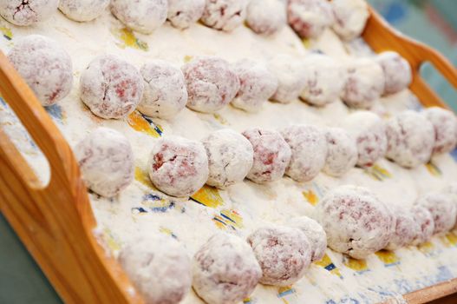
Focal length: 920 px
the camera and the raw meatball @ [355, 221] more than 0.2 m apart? Yes
